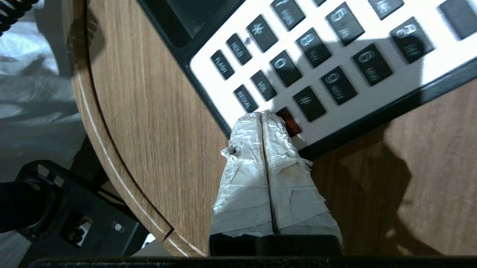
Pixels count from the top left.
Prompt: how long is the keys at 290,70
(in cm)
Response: around 1.4 centimetres

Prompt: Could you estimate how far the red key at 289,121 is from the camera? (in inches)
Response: around 4.6 inches

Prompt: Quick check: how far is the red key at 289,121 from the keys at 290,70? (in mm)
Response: around 24 millimetres

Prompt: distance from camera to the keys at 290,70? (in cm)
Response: around 10.9 centimetres

